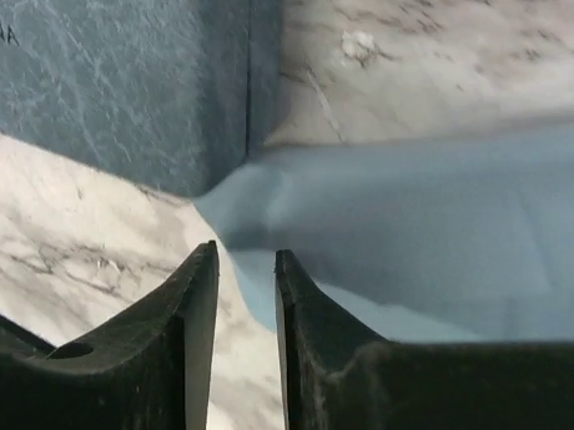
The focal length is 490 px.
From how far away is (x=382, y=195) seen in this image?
0.127 metres

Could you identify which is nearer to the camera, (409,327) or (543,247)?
(543,247)

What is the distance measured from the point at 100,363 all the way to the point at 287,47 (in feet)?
0.270

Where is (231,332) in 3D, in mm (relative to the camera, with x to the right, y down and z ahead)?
(-22, 46, 193)

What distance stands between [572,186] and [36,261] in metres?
0.226

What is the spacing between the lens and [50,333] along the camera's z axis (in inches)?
10.87

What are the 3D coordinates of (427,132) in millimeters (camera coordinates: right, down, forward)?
(32, -19, 113)

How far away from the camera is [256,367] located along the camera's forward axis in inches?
7.84

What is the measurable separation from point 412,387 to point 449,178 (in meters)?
0.088

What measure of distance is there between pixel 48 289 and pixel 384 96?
0.208m

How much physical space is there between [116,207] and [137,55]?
10.0 centimetres

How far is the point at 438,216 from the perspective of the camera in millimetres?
124

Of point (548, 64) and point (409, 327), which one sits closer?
point (548, 64)

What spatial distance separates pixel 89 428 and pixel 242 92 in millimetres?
71

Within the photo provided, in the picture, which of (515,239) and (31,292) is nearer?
(515,239)

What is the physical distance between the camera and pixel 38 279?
245mm

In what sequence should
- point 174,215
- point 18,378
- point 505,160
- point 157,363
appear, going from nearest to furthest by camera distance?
point 18,378
point 157,363
point 505,160
point 174,215

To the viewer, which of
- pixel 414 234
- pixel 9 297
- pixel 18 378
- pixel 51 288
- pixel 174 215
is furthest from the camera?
pixel 9 297

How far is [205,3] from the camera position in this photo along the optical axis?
0.082 metres

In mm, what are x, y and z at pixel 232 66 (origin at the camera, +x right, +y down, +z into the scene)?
(-11, -30, 97)

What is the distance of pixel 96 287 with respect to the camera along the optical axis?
0.728 feet

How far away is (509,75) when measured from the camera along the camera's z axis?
0.324 feet

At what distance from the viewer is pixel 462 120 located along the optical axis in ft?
0.354
